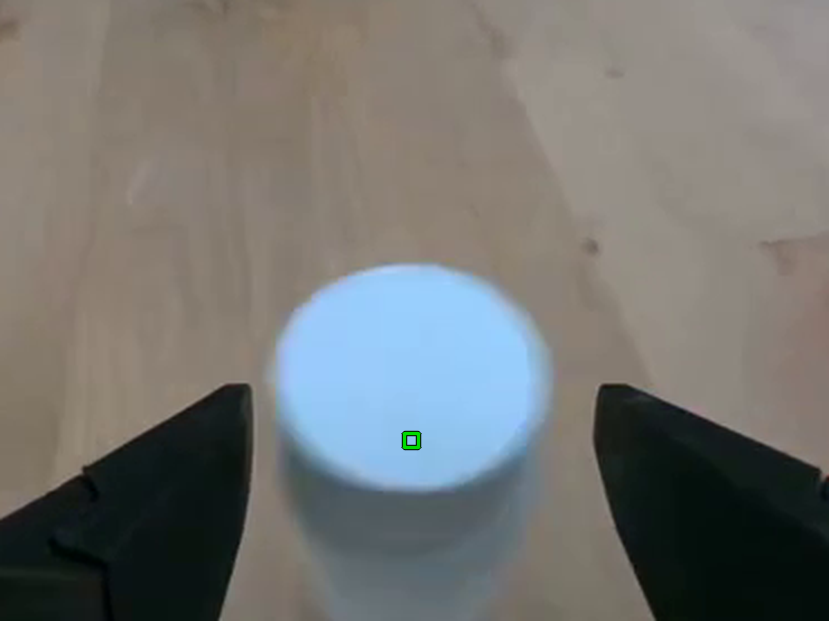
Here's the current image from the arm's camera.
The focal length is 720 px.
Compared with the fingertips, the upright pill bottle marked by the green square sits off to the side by 3 millimeters left.
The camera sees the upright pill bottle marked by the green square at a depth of 90 millimeters.
